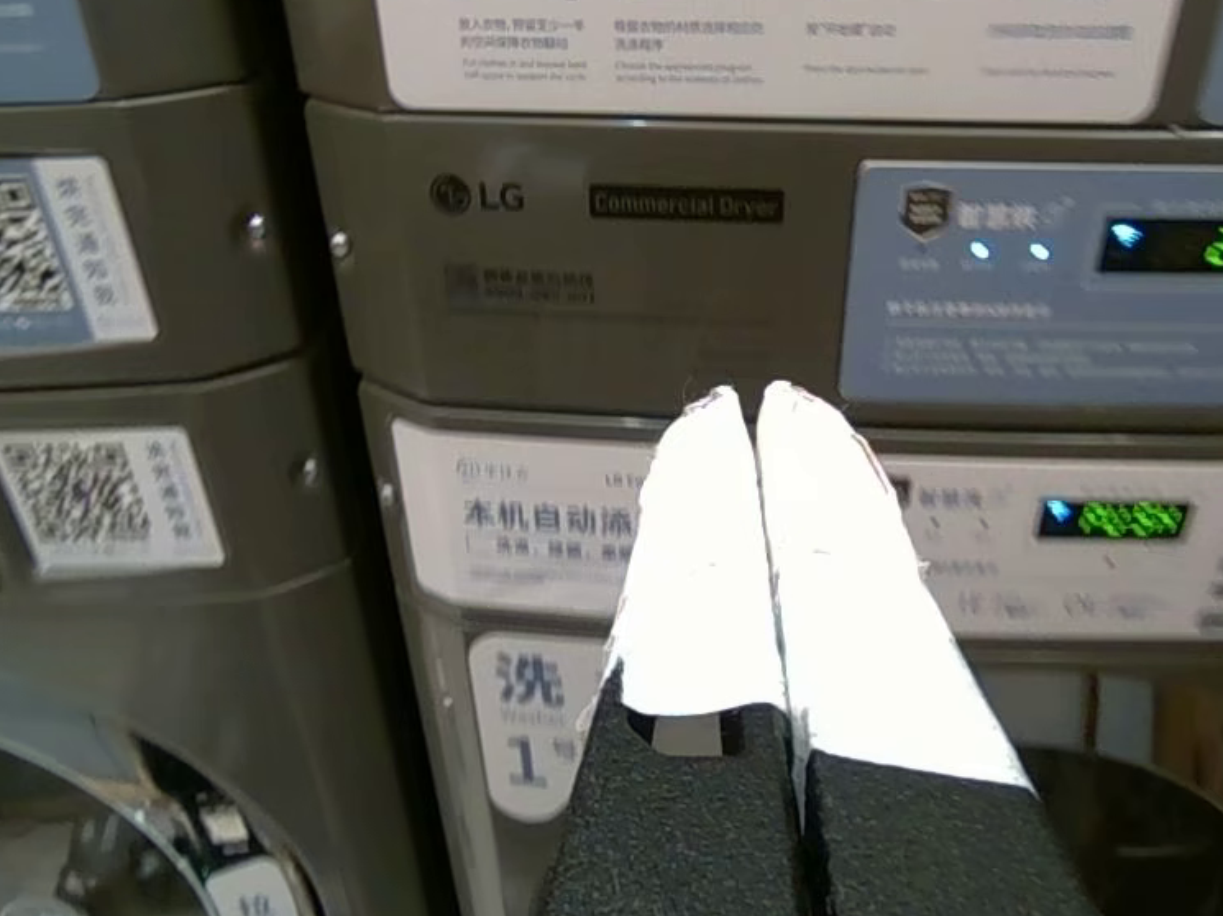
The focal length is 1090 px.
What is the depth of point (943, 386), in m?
0.461
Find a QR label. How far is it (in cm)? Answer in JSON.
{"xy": [109, 496], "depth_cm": 54.5}
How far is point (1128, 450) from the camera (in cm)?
47.8
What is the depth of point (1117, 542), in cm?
50.6
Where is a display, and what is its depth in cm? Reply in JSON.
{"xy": [1153, 245], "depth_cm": 42.3}
